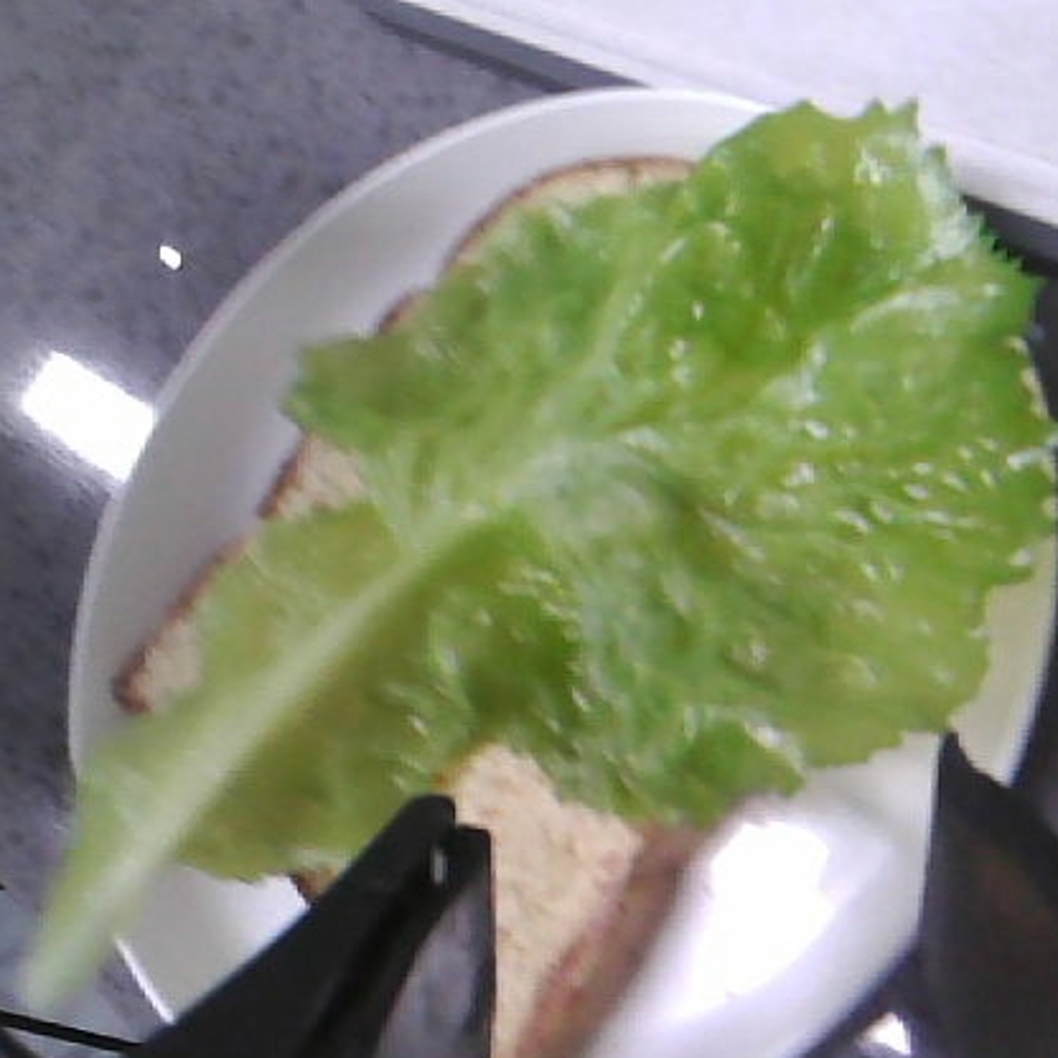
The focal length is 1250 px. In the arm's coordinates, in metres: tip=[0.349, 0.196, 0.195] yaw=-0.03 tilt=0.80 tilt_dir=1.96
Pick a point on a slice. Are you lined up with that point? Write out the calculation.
Slice: pixel (560, 899)
Going straight down, the gripper lands at: (886, 916)
Gap right in the picture ~ -0.048 m
Gap up in the picture ~ 0.005 m
Picture right, in the arm's axes = (cos(yaw), sin(yaw)) = (cos(-0.03), sin(-0.03)) = (1.000, -0.030)
Picture up, in the arm's axes = (-sin(yaw), cos(yaw)) = (0.030, 1.000)
Move = gap right * picture right + gap up * picture up = -0.048 * (1.000, -0.030) + 0.005 * (0.030, 1.000) = (-0.048, 0.006) m
Target = tip + move = (0.349, 0.196) + (-0.048, 0.006) = (0.301, 0.202) m
Length of the move = sqrt((-0.048)**2 + 0.006**2) = 0.048 m
Lined up (within 0.02 m)? 0.048 >= 0.02, so no
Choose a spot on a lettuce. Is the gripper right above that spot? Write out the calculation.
Lettuce: pixel (685, 489)
Going straight down, the gripper lands at: (886, 916)
Gap right in the picture ~ -0.017 m
Gap up in the picture ~ 0.056 m
Picture right, in the arm's axes = (cos(yaw), sin(yaw)) = (cos(-0.03), sin(-0.03)) = (1.000, -0.030)
Picture up, in the arm's axes = (-sin(yaw), cos(yaw)) = (0.030, 1.000)
Move = gap right * picture right + gap up * picture up = -0.017 * (1.000, -0.030) + 0.056 * (0.030, 1.000) = (-0.015, 0.057) m
Target = tip + move = (0.349, 0.196) + (-0.015, 0.057) = (0.334, 0.253) m
Length of the move = sqrt((-0.015)**2 + 0.057**2) = 0.059 m
Lined up (within 0.02 m)? 0.059 >= 0.02, so no
